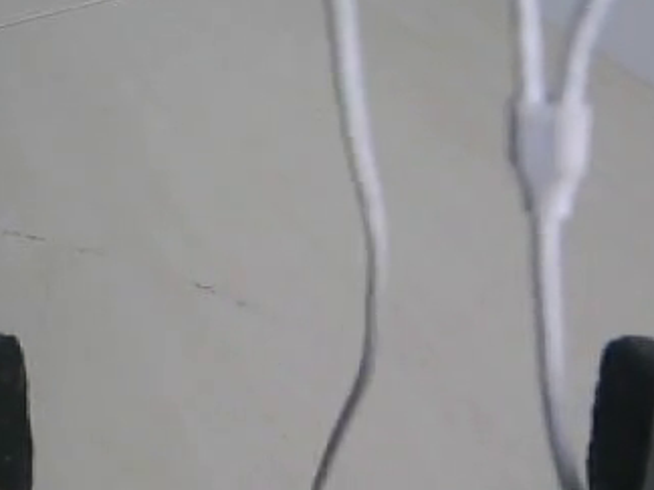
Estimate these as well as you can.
For this image, determine the depth of point [97, 208]. Give it in millimeters. Format: JSON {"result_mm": 621}
From where this photo was taken, how far away is point [388, 303], in millimeters? Format: JSON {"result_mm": 557}
How far into the scene is point [221, 124], counting from the camera, in millimeters? Format: JSON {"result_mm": 688}
distance camera point [299, 414]
Give it in millimeters. Format: JSON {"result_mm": 500}
What's the distance to point [93, 390] from the camera position, in millimeters? Format: JSON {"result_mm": 513}
